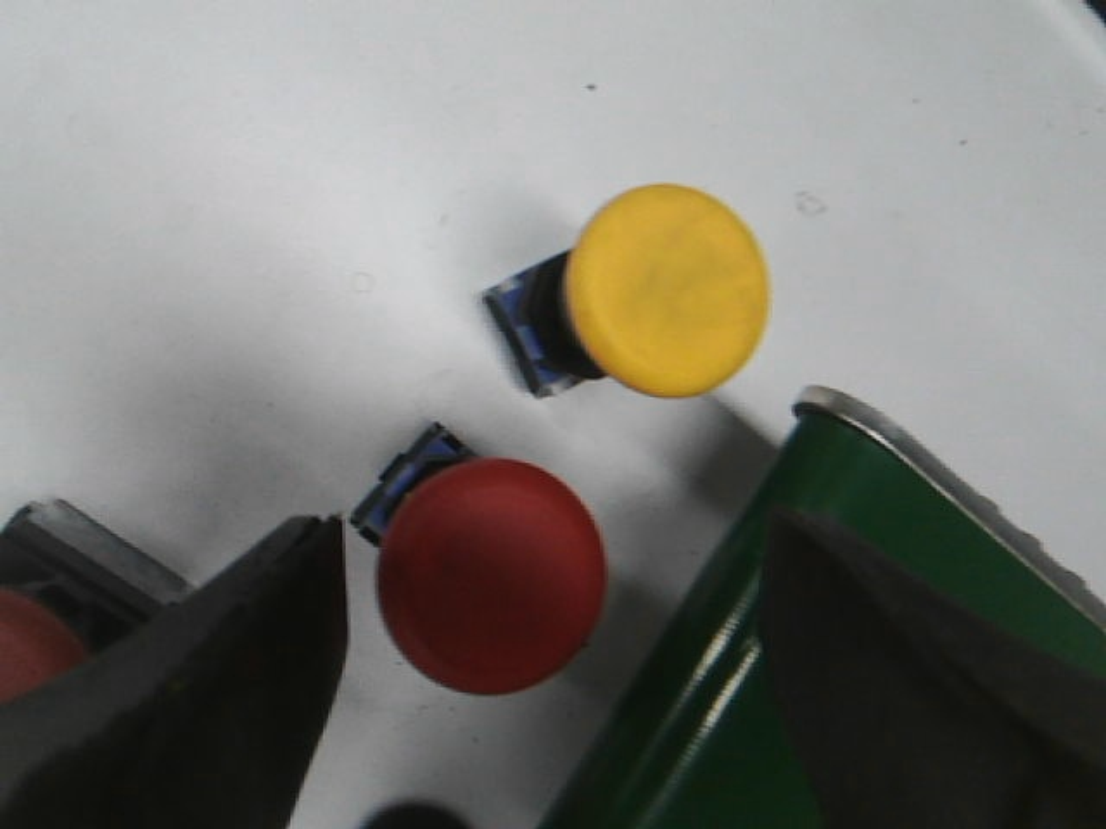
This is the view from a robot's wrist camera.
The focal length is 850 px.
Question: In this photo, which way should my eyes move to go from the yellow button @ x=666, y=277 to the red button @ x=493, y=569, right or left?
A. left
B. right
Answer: A

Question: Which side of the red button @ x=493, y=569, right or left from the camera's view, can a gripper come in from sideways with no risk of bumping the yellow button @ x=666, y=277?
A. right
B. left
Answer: B

